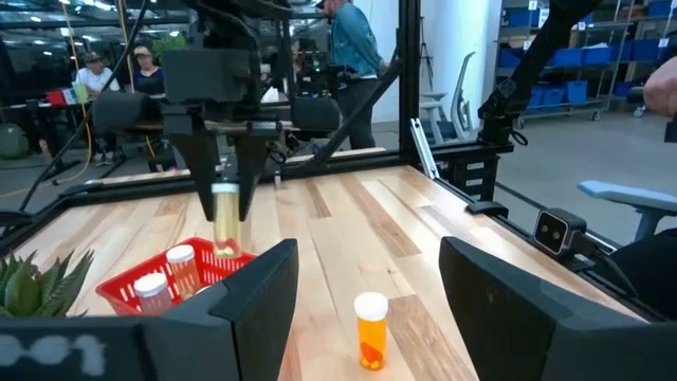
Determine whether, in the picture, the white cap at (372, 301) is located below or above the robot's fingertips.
Below
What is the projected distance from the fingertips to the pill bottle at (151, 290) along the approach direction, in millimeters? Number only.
152
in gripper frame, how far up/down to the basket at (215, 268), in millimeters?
down by 157
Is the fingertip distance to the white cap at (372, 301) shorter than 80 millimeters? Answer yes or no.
No
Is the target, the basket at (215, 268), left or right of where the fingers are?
left
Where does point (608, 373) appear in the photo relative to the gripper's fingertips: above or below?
Below
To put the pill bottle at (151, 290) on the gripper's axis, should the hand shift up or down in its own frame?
down
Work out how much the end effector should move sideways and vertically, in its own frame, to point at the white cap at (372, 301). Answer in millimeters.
right by 15, down by 119
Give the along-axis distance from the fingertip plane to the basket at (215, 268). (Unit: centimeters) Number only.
24.2
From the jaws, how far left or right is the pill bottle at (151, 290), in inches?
left by 6.9
